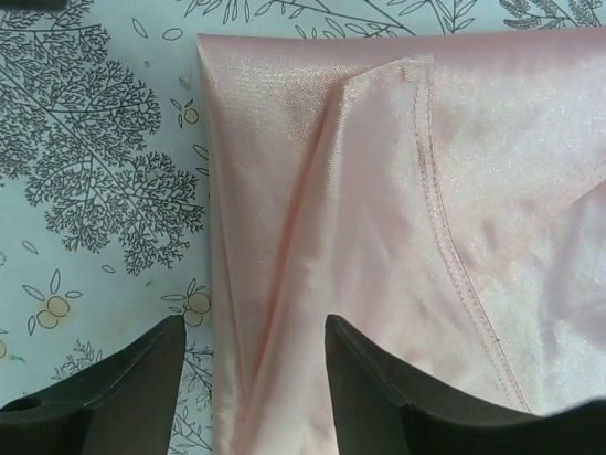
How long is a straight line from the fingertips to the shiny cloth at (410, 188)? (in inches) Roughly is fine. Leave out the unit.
3
